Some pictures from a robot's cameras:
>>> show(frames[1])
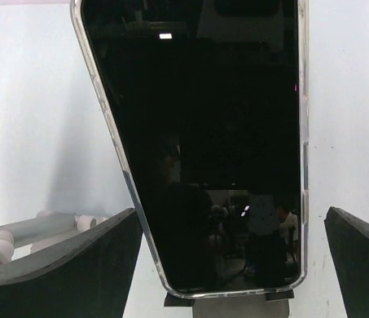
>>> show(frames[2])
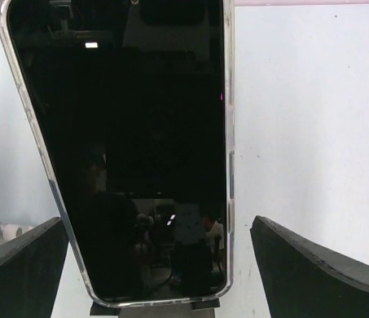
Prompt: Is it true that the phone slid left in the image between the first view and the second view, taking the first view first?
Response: yes

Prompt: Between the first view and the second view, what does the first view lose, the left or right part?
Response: right

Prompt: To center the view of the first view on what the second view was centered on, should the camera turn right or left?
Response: right

